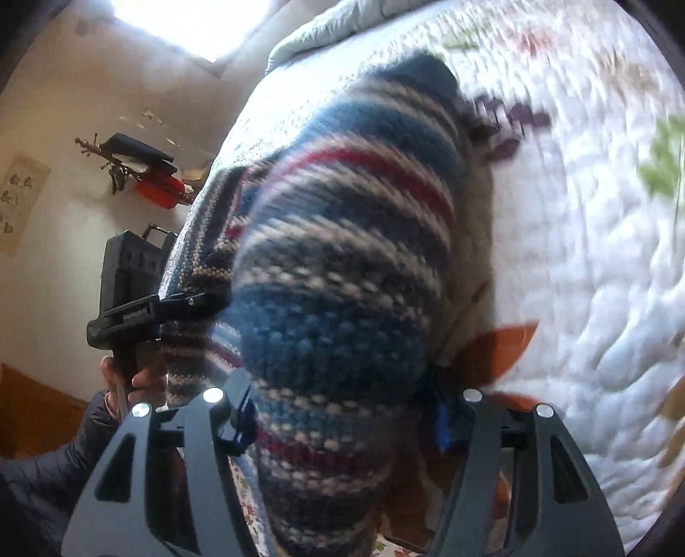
### Judging from the image, how far is the spot at (537, 182) from the sweater at (343, 266)? [cm] Roughly is fine.
12

### Any idea how far the spot at (434, 193) is from the spot at (378, 433)? [cm] Roughly is fine.
9

### Using depth, how far is the spot at (348, 473) from the spot at (199, 154)? [cm] Roughly is fine.
322

### Distance of the sweater at (343, 266) from camera < 20 centimetres? (Y/N)
Y

### Estimate, in the real 3D scene, the distance from the spot at (467, 268) to the spot at (159, 226). [cm] Roughly is fine.
261

